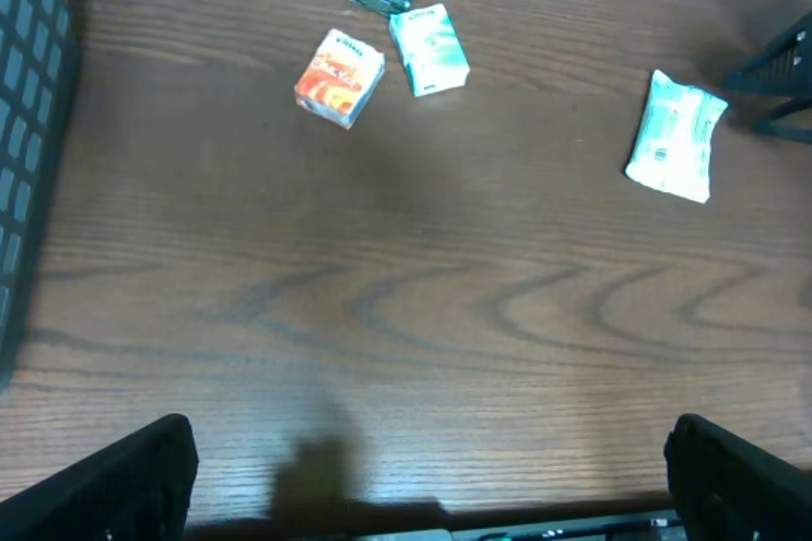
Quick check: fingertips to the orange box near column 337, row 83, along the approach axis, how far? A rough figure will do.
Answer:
37 cm.
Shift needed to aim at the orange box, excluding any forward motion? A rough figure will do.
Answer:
Left by 7 cm, up by 3 cm.
